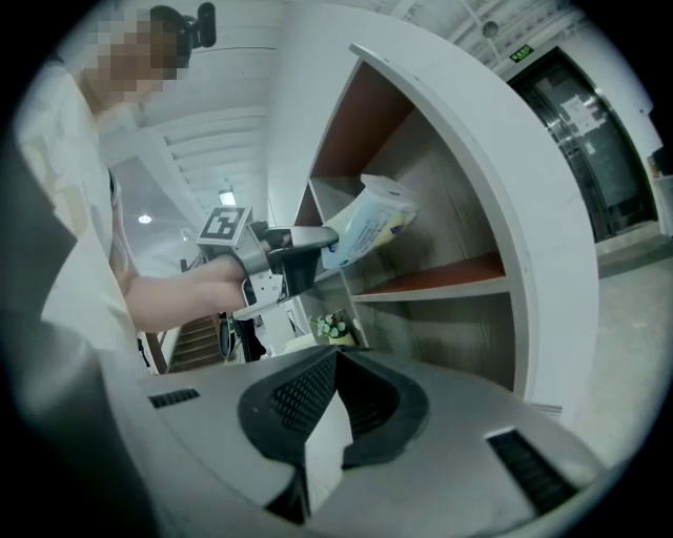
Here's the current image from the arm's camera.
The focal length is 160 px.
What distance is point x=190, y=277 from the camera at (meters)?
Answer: About 0.160 meters.
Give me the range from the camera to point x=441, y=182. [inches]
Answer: About 8.3 inches.
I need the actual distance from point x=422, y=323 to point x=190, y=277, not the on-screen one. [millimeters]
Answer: About 430 millimeters.
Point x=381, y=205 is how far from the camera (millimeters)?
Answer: About 162 millimeters.
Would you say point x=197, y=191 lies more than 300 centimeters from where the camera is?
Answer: No.
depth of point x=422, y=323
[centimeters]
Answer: About 32.3 centimeters.
